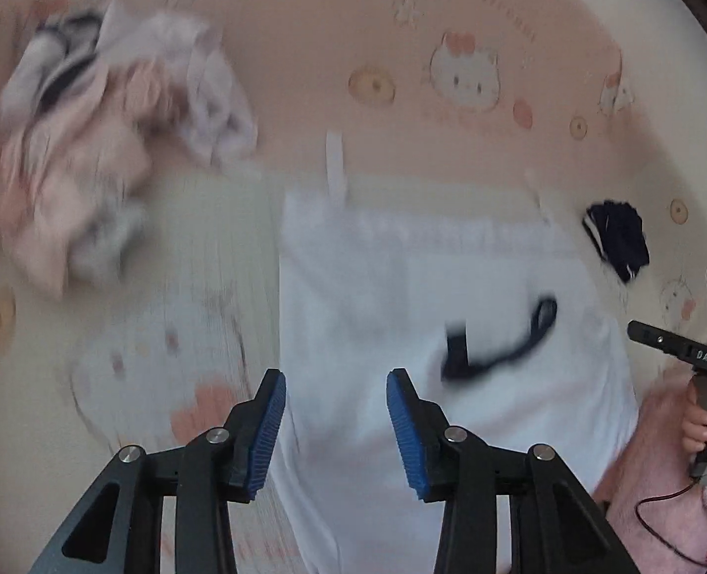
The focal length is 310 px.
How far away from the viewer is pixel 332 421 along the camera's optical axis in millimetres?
180

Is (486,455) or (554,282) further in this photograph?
(554,282)

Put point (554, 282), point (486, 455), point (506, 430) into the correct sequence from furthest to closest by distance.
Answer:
point (554, 282) → point (506, 430) → point (486, 455)

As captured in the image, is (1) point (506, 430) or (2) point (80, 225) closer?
(2) point (80, 225)

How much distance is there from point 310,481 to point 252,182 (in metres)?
0.24

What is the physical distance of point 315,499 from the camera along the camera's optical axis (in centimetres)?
15.2

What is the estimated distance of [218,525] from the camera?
1.68 inches

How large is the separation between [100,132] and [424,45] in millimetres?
415

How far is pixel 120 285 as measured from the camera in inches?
6.96

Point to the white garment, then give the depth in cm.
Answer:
[439,277], 25.8 cm

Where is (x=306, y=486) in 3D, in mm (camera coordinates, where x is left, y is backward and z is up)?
(27, -155, -121)

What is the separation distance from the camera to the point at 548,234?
1.159ft

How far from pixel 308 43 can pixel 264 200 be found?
233mm

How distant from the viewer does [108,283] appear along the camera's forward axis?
0.17m

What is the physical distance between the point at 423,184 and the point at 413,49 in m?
0.23

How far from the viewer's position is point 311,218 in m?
0.25

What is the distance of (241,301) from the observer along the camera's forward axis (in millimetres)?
200

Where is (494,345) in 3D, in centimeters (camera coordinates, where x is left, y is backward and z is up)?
(-12.3, -24.1, -4.9)
